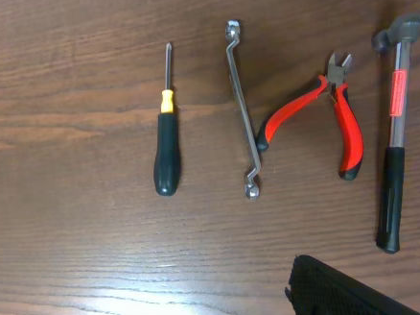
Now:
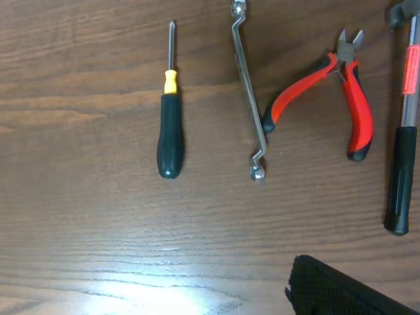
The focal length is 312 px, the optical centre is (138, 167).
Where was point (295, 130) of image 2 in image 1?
[289, 149]
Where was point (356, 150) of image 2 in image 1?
[347, 169]
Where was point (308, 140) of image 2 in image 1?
[301, 159]
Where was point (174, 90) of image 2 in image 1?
[170, 109]
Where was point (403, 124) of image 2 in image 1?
[391, 144]
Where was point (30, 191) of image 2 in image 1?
[28, 207]
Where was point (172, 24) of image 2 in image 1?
[168, 45]
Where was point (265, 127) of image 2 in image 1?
[259, 146]
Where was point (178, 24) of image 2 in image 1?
[175, 46]
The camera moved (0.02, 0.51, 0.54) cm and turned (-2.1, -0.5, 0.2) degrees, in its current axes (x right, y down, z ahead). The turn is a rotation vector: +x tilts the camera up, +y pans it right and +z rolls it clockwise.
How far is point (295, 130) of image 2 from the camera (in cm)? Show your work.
Same point in image 1: (289, 149)
Lens distortion: small
Corrected for the turn = (289, 149) rotated by (2.1, 0.5, -0.2) degrees = (293, 137)
Disparity in y = 137 - 130 = 7 px, too small to triangulate
Depth ~ 26.5 cm
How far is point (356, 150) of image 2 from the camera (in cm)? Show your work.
Same point in image 1: (347, 169)
Lens distortion: small
Corrected for the turn = (347, 169) rotated by (2.1, 0.5, -0.2) degrees = (351, 157)
Disparity in y = 157 - 150 = 7 px, too small to triangulate
Depth ~ 24.4 cm
